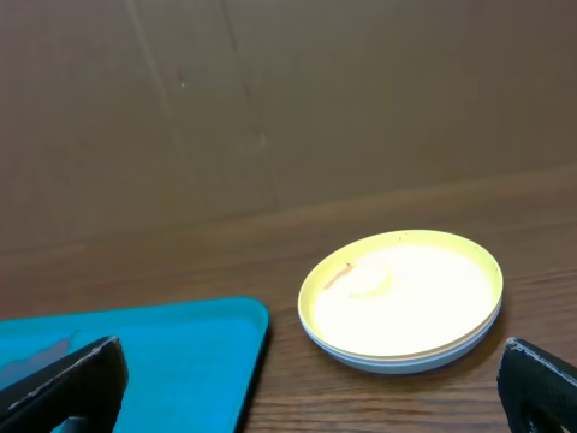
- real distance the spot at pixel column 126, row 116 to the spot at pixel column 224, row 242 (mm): 263
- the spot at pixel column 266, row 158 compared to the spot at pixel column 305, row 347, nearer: spot at pixel column 305, row 347
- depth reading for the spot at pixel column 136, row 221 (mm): 728
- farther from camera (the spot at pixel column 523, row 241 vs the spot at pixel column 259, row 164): spot at pixel column 259, row 164
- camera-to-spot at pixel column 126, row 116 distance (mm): 640
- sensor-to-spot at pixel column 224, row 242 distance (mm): 594
